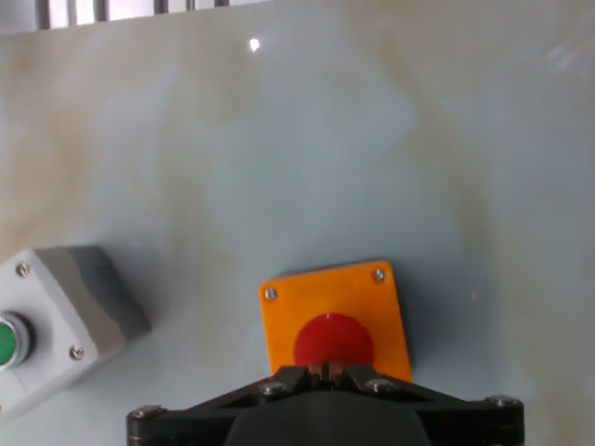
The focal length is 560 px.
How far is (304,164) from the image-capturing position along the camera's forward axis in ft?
1.17

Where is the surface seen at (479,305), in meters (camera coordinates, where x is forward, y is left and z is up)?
(0.342, -0.113, -0.051)

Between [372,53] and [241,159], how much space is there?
10.7 cm

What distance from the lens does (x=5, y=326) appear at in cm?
28.9

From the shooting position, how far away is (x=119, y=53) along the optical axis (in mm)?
372

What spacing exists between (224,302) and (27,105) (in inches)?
7.16

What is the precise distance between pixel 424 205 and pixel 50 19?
27.3cm

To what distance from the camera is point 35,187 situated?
37.7 cm

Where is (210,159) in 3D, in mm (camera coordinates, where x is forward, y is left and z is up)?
(364, 56, 41)

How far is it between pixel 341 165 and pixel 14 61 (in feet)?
0.74

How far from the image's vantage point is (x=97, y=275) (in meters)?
0.35

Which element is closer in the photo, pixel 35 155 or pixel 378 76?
pixel 378 76

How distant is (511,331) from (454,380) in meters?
0.05

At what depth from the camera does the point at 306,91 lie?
1.172ft

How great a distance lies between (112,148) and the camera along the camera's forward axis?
37.1 centimetres

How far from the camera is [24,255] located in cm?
30.2

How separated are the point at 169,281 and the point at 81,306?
0.221 feet

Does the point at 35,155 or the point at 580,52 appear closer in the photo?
the point at 580,52

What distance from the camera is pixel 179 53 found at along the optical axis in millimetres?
368

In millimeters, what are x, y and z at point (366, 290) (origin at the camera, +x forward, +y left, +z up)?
(288, -36, -35)

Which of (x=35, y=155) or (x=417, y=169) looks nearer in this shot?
(x=417, y=169)
